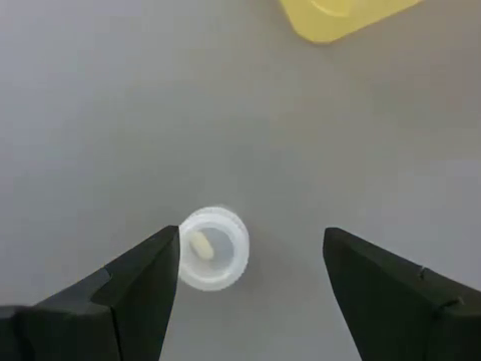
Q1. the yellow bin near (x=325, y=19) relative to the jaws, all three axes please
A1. 4.1 cm right / 7.8 cm up / 8.7 cm forward.

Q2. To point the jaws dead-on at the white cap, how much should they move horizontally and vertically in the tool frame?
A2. 1.9 cm left / 7.2 cm down.

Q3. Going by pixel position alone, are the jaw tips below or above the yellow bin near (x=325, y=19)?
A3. Below.

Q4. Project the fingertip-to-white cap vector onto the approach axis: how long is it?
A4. About 8.8 cm.

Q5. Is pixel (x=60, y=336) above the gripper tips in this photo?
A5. No.

